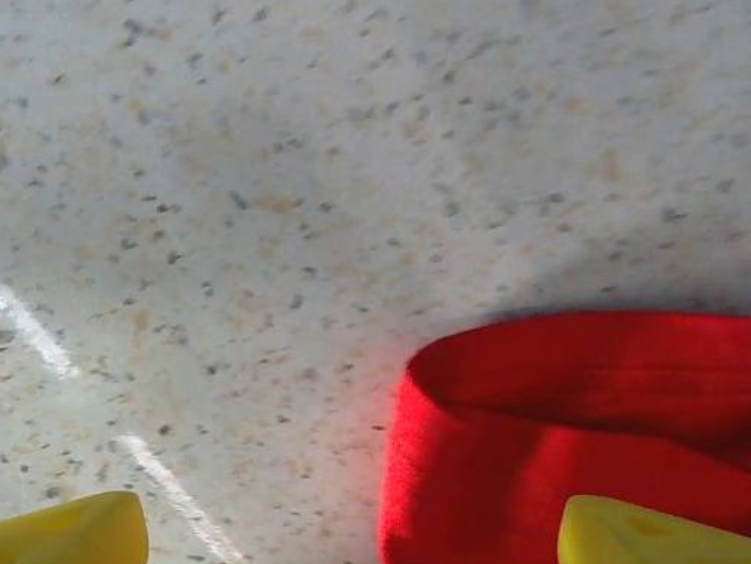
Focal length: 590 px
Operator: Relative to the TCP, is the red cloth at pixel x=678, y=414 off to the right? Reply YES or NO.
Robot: YES
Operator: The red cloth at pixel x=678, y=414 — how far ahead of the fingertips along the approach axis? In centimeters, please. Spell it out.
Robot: five centimetres
